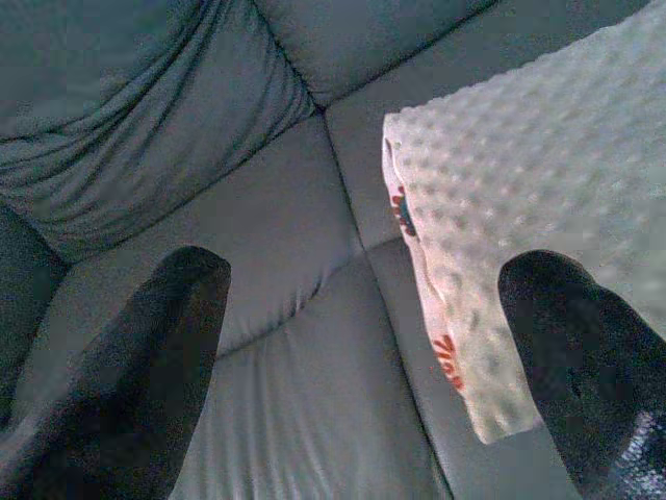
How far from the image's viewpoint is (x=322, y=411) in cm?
34.3

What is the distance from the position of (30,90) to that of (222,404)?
470mm

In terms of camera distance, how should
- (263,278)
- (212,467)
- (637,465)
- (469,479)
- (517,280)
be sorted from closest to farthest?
(637,465) < (517,280) < (469,479) < (212,467) < (263,278)

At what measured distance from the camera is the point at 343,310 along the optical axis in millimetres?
392

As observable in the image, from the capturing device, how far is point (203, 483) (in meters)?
0.369

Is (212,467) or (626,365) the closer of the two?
(626,365)

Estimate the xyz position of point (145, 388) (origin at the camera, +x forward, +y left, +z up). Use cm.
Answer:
(5.9, 2.7, -2.0)

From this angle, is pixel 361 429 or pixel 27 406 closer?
pixel 361 429

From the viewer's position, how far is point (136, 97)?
562 mm

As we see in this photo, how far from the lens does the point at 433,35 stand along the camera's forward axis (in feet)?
1.752

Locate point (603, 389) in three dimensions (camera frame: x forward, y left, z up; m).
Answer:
(0.064, -0.041, -0.022)

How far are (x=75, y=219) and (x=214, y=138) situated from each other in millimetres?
257

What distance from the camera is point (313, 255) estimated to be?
1.484ft

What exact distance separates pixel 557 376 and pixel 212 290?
68mm

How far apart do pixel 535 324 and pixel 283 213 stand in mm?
437

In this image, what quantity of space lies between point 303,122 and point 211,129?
0.423ft

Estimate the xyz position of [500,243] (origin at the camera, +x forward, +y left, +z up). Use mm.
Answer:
(153, -59, 2)

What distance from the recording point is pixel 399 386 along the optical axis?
0.324 metres

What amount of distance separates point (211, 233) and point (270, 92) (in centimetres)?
21.4

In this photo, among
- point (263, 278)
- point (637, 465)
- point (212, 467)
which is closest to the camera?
point (637, 465)

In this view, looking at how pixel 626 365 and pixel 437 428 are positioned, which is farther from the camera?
pixel 437 428

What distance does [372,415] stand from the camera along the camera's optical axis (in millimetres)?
322

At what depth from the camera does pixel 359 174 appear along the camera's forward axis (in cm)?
48.3
